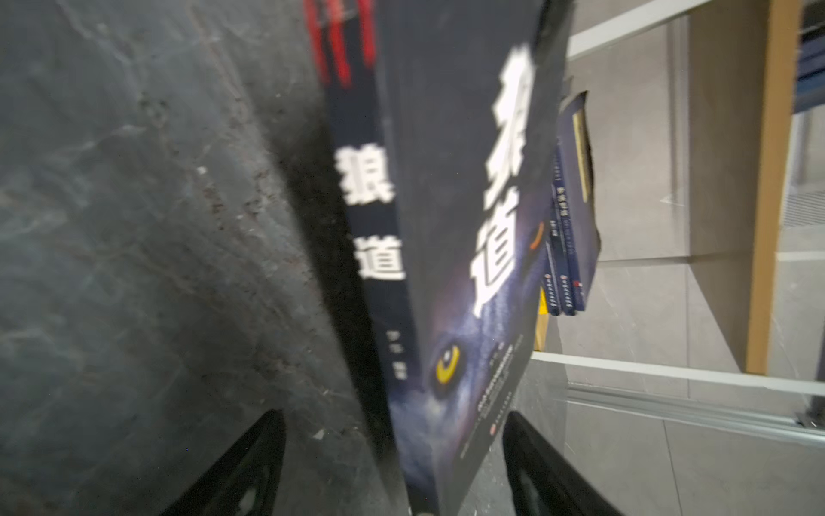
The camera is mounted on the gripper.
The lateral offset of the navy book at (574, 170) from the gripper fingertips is 16.7 cm right.
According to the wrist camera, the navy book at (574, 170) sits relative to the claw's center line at 3.5 cm up.
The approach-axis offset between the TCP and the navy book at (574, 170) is 22.0 cm.
